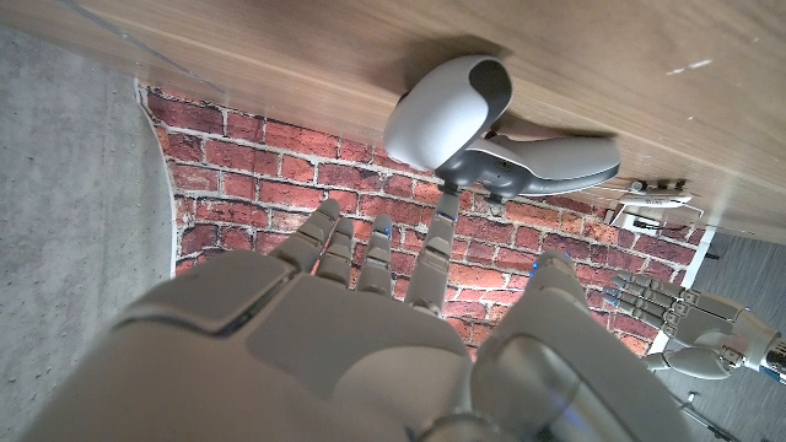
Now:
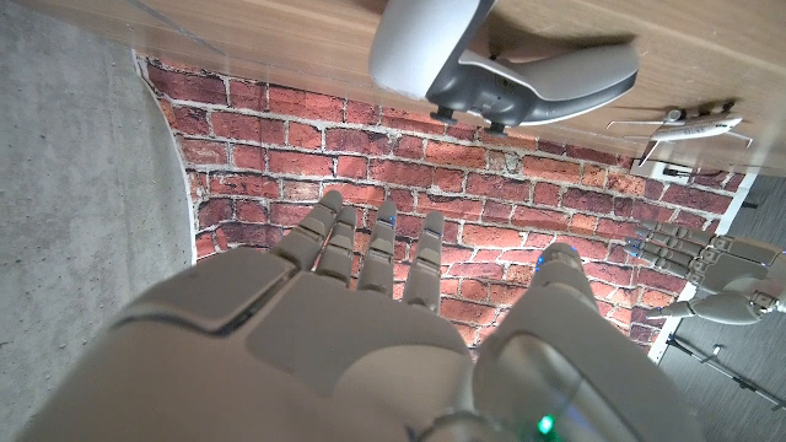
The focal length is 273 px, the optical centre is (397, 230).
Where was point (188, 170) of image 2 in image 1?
[176, 195]
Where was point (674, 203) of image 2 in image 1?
[645, 252]
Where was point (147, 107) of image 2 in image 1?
[143, 132]
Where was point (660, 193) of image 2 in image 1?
[631, 242]
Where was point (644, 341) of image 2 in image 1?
hidden
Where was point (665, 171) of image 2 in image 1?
[635, 223]
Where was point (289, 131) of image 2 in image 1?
[282, 164]
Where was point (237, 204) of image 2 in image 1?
[223, 231]
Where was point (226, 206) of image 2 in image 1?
[211, 233]
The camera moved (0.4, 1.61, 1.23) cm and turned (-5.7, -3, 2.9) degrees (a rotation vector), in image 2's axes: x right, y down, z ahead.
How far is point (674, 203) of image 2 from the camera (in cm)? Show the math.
In image 1: (645, 252)
Lens distortion: small
With the camera's turn undone = (645, 252) rotated by (5.7, 3, -2.9) degrees = (672, 212)
Shift in y = 212 - 203 = 9 px, too small to triangulate
Depth by eye ≈ 88.6 cm
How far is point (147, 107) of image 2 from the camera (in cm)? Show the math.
In image 1: (143, 132)
Lens distortion: small, but non-square pixels can throw off triangulation
Depth by eye ≈ 57.2 cm
